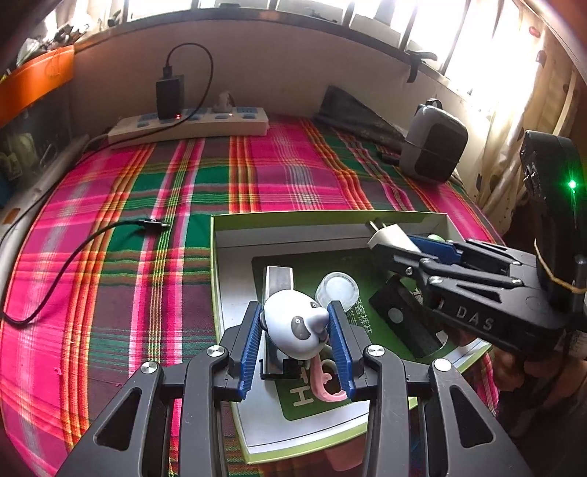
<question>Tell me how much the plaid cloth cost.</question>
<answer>The photo doesn't show what the cloth cost, so I can't tell.</answer>
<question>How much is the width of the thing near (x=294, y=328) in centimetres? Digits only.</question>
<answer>3.8</answer>
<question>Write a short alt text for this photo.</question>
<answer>A black gripper with blue fingertips holds a round white object over a box of small items on a plaid cloth.</answer>
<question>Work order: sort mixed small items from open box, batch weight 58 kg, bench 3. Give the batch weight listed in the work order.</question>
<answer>58 kg</answer>
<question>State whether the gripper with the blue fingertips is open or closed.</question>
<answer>Partly open, around a white ball-like object</answer>
